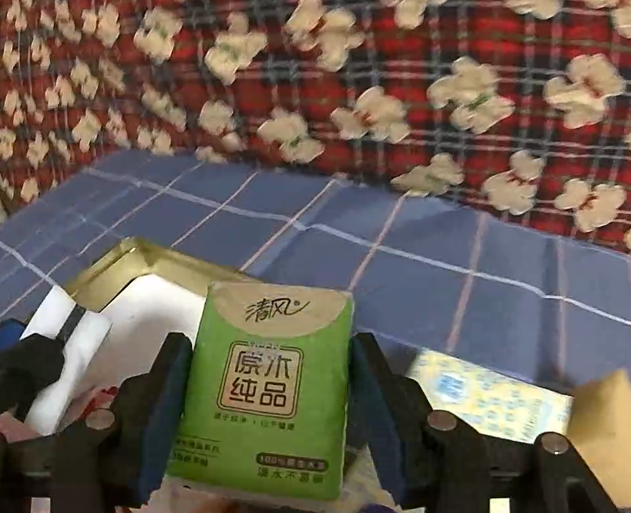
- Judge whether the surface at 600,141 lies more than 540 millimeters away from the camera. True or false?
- false
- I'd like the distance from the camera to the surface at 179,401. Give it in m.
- 0.099 meters
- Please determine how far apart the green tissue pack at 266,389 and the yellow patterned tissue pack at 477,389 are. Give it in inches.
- 4.8 inches
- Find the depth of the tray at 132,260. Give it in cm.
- 29.5 centimeters
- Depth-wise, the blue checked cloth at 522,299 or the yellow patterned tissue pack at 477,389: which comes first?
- the yellow patterned tissue pack
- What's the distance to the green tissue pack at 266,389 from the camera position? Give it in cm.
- 10.5 centimeters
